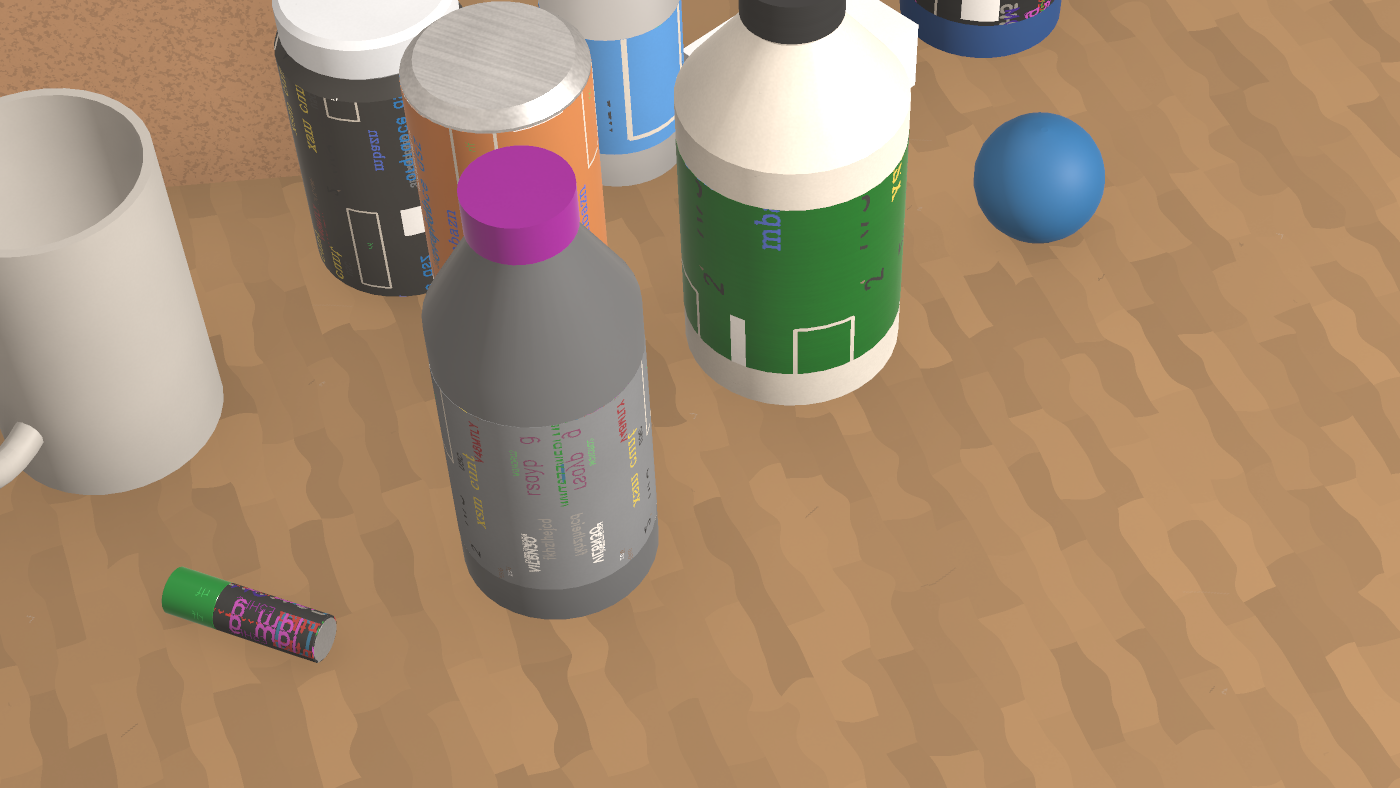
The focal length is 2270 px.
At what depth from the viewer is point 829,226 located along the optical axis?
65.4 centimetres

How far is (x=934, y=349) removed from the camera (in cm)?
72.6

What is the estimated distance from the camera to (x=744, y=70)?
636 mm

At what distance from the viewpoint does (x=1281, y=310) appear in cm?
73.3

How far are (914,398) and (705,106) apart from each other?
0.126 m

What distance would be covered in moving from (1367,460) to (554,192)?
27.9cm

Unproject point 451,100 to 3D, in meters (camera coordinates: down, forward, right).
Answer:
(-0.079, 0.610, -0.067)

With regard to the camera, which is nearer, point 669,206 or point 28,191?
point 28,191

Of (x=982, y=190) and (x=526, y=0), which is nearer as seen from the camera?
(x=982, y=190)

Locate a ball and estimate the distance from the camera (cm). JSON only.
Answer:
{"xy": [1039, 177], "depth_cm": 72.4}

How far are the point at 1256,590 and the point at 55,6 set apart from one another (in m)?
0.414

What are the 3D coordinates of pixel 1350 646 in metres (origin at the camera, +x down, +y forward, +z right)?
(0.072, 0.648, 0.186)

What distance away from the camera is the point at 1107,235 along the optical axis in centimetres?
75.7

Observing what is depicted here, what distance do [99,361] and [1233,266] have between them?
0.362 metres

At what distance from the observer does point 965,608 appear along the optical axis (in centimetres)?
66.0

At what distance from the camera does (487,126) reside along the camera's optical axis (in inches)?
23.94

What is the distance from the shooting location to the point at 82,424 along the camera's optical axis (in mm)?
672

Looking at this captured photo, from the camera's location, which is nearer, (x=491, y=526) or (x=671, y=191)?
(x=491, y=526)
